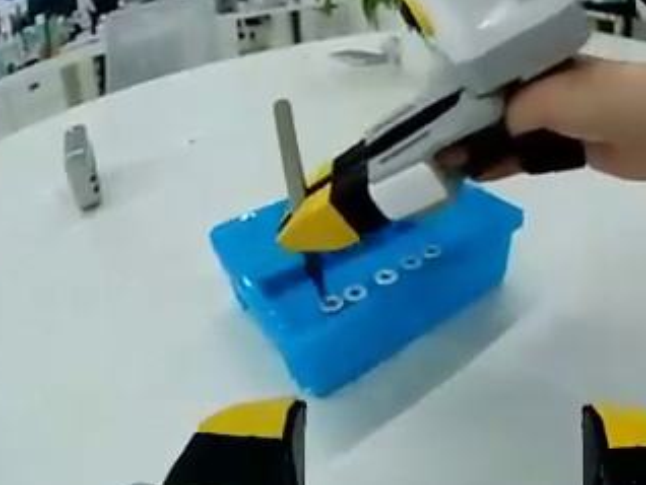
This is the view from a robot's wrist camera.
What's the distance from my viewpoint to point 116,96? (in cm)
Roughly 91.1 cm.

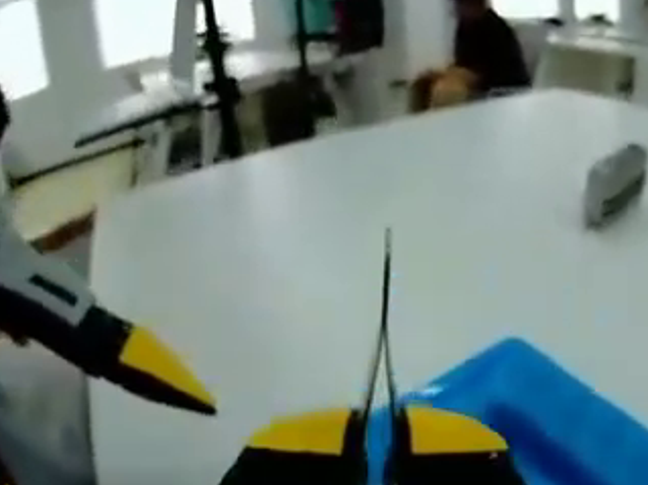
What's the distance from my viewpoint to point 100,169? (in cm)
Roughly 365.4 cm.

